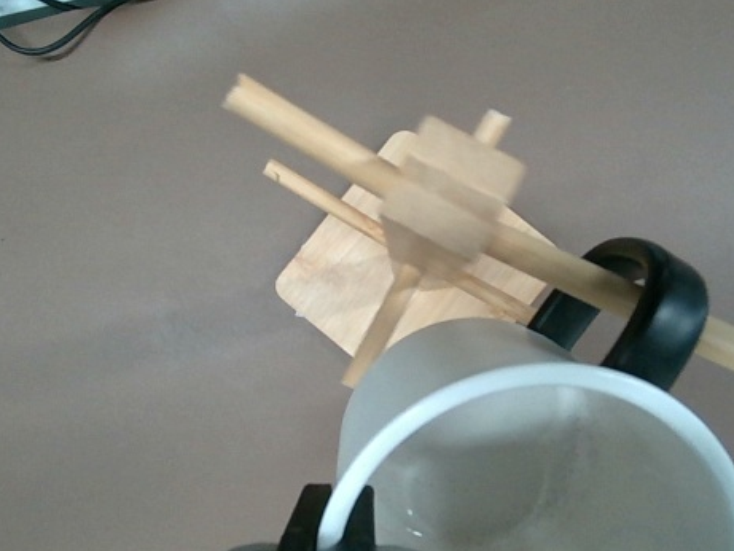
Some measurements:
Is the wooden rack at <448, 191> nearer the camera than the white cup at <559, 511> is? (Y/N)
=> Y.
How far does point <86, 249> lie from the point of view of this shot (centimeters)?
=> 50 centimeters.
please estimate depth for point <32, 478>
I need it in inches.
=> 19 inches.
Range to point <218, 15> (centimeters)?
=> 50 centimeters.
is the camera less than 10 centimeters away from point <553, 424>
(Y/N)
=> N.
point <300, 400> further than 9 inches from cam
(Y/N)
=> Y.
